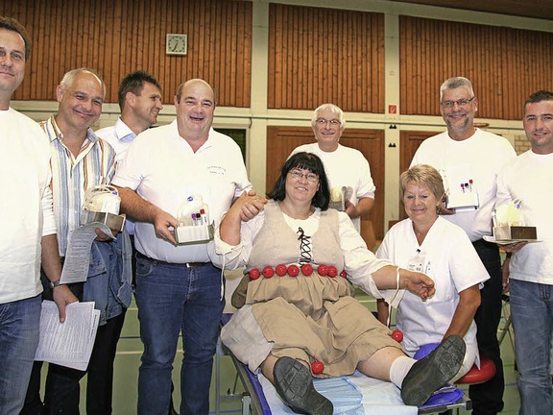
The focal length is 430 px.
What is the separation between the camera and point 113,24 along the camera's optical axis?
8470 millimetres

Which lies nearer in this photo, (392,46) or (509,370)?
(509,370)

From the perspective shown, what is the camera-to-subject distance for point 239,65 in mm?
8856

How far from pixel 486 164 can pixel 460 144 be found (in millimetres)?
234

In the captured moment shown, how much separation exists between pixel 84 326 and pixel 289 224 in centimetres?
123

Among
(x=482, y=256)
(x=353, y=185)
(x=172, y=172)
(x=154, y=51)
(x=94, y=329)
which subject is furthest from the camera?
(x=154, y=51)

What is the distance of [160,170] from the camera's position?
2.49m

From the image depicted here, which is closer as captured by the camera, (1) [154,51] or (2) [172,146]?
(2) [172,146]

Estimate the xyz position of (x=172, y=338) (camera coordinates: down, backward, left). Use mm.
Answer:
(749, -2476, 596)

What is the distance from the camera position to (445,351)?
175 centimetres

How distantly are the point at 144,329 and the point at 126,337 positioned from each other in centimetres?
255

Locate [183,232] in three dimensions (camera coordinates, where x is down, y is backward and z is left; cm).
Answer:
(13, -217, 46)

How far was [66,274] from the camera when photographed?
2.05 meters

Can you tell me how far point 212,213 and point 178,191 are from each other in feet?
0.78

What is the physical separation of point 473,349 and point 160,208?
1.94 meters

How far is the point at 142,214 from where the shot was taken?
2.32m

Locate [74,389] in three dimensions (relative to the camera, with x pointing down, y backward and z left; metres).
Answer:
(0.98, -2.34, 1.09)

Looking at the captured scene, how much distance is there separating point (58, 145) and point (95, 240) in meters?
0.54

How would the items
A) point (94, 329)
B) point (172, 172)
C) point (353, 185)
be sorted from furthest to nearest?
point (353, 185) → point (172, 172) → point (94, 329)

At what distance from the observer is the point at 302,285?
2366 mm

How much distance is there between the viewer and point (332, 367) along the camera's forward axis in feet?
6.82

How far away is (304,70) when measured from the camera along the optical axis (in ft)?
29.7

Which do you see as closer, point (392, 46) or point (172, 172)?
point (172, 172)
